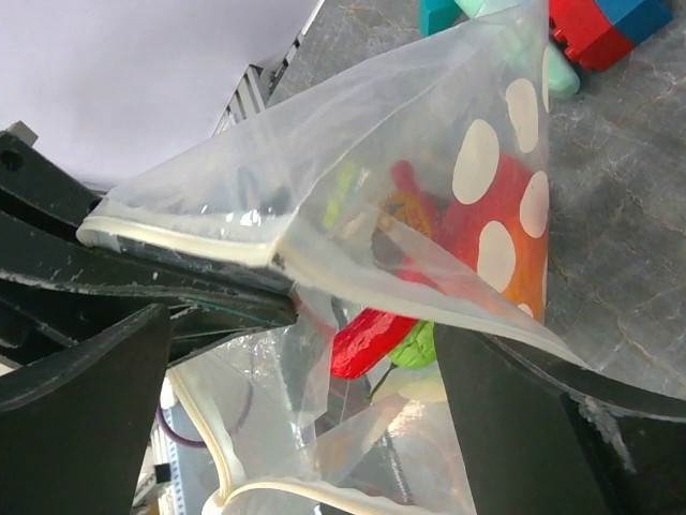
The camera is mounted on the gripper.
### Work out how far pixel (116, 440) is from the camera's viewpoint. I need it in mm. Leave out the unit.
101

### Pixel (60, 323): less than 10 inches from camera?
Yes

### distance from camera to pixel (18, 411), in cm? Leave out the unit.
6.6

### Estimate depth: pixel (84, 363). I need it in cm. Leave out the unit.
8.9

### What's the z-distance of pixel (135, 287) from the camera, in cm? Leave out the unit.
15.4

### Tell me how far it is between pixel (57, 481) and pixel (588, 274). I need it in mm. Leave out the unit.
280

